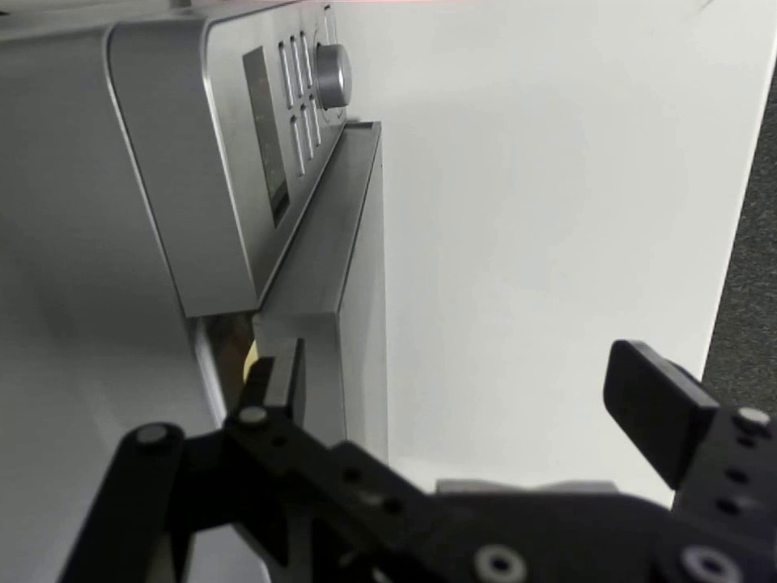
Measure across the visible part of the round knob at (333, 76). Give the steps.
Physical span ≈ 2.9 cm
Edges: (332, 45), (335, 106)
Apparent span = sqrt((335 - 332)^2 + (106 - 45)^2) = 61 px
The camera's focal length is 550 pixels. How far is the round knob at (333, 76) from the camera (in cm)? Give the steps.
Distance from the camera = focal length * physical span / apparent span = 550 * 2.9 / 61 = 26.1 cm
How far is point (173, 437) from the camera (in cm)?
10.9
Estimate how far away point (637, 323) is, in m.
0.439
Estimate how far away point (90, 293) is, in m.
0.166
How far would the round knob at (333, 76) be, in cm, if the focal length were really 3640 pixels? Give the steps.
Distance from the camera = focal length * physical span / apparent span = 3640 * 2.9 / 61 = 173.0 cm
